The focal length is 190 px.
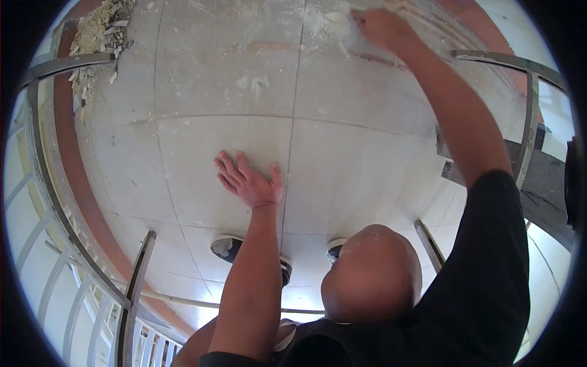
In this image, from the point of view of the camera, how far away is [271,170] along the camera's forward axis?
375mm

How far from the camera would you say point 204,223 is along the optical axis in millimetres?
463

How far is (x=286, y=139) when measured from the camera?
0.366 metres

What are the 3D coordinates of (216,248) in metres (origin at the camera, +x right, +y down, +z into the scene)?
(-0.205, 0.172, 0.451)

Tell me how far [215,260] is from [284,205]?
0.308 meters

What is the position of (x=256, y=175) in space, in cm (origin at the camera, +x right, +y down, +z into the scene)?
(-7.2, -1.7, 36.4)

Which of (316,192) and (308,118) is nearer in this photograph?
(308,118)

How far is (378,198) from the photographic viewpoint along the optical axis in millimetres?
463

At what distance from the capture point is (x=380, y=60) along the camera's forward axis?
0.290 m

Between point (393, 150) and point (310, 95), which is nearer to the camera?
point (310, 95)

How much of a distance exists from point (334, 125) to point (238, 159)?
204mm

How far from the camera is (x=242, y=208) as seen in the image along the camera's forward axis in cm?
43.5

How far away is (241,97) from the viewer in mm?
317

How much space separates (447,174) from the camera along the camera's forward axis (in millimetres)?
339

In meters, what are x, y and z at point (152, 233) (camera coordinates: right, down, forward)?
(-0.446, 0.154, 0.457)

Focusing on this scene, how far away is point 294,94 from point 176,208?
16.00 inches

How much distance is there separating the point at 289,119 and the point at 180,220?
0.395 metres

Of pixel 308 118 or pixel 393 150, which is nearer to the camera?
pixel 308 118

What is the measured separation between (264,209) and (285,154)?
0.413 ft

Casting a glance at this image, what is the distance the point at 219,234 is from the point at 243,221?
0.314 ft

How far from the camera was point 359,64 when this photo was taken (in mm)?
297
